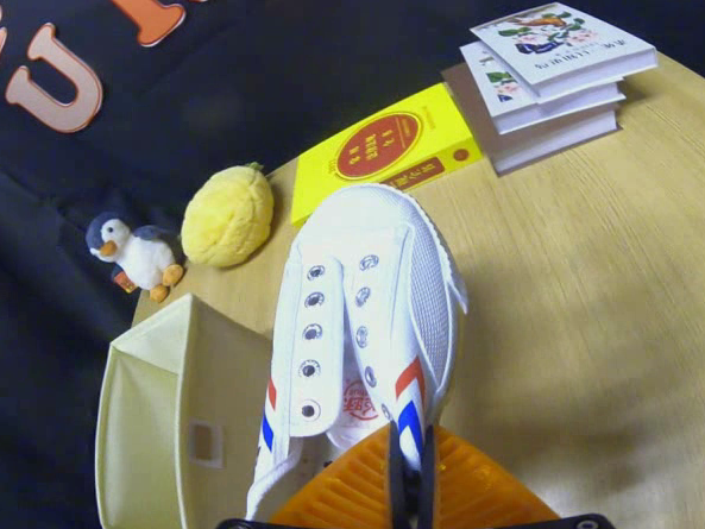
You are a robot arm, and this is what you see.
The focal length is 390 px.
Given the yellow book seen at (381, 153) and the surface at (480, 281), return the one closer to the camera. The surface at (480, 281).
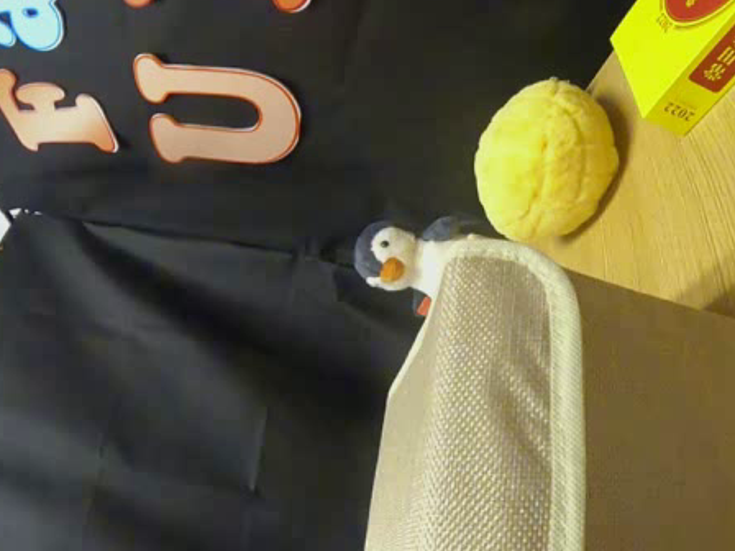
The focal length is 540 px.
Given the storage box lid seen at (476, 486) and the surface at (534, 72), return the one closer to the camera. The storage box lid seen at (476, 486).
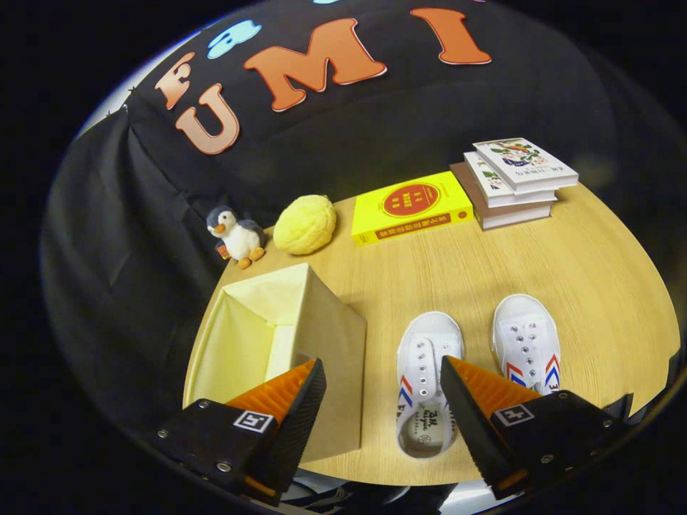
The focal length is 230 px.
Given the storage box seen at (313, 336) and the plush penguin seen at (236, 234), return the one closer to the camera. The storage box.
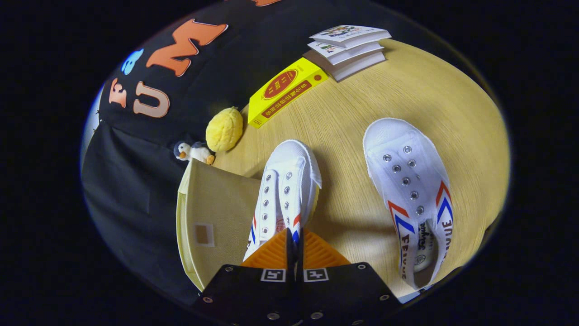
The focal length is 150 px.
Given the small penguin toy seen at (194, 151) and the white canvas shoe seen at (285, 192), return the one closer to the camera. The white canvas shoe.
